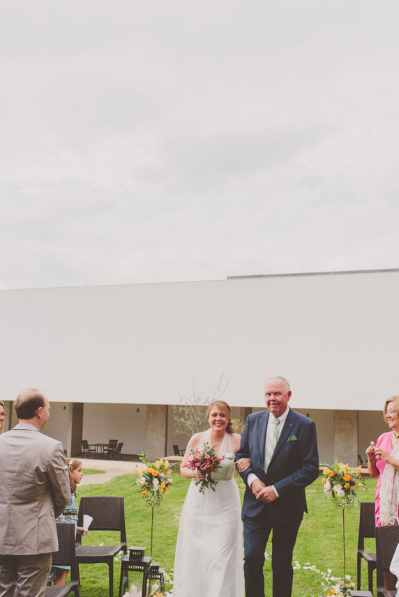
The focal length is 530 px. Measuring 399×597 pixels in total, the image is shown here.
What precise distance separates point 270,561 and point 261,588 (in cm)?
322

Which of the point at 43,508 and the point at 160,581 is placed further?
the point at 160,581

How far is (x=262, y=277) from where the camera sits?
70.1 ft

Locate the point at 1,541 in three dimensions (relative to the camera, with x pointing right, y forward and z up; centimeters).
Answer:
(-134, 357, -165)

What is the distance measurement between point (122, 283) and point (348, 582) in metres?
17.5

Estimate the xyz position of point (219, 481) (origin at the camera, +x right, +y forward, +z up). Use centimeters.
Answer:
(19, 507, -177)

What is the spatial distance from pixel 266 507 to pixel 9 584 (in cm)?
215

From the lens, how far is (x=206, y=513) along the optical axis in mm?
5054

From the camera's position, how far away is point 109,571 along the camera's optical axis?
549cm

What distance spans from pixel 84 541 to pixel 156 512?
319 centimetres

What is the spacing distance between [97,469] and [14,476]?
663 inches

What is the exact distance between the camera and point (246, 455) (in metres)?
4.94

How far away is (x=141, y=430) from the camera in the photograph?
27.1 metres

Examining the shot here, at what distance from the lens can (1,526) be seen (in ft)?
11.8

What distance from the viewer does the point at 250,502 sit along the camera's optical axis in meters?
4.76

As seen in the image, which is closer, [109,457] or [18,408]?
[18,408]

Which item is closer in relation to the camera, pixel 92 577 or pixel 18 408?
pixel 18 408

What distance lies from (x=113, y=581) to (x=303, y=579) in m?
2.40

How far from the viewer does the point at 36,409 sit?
3851 millimetres

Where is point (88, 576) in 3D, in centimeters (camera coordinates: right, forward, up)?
(-142, 670, -355)

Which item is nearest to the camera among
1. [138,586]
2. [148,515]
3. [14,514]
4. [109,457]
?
[14,514]

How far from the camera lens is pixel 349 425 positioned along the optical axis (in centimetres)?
1987

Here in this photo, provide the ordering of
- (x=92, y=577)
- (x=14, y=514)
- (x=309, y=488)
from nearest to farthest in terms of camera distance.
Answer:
(x=14, y=514)
(x=92, y=577)
(x=309, y=488)
